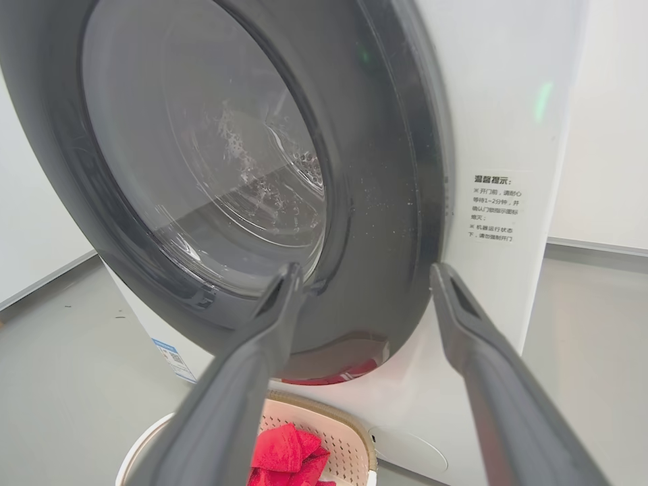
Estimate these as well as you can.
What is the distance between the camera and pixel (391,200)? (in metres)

0.214 metres

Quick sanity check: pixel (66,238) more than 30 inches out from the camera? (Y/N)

Y

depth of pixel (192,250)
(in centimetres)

41.9 centimetres

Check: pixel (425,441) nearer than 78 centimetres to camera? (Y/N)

Y

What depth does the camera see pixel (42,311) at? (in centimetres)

100.4 centimetres

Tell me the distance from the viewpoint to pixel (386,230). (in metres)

0.226 metres

